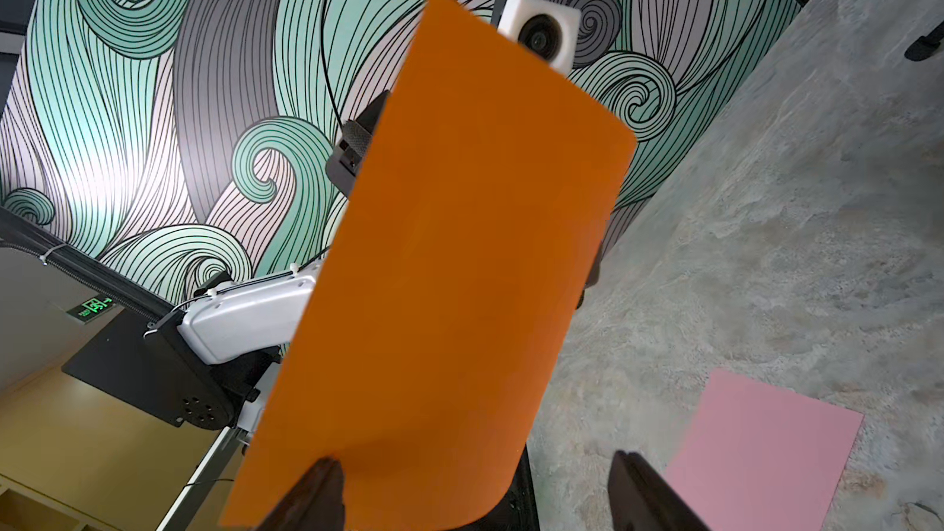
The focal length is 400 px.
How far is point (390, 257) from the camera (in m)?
0.088
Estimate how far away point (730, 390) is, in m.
0.349
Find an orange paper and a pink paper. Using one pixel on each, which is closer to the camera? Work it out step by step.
Orange paper: pixel (460, 242), depth: about 9.3 cm
Pink paper: pixel (756, 467), depth: about 29.6 cm
Depths: 9.3 < 29.6
Closer: orange paper
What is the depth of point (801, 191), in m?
0.396
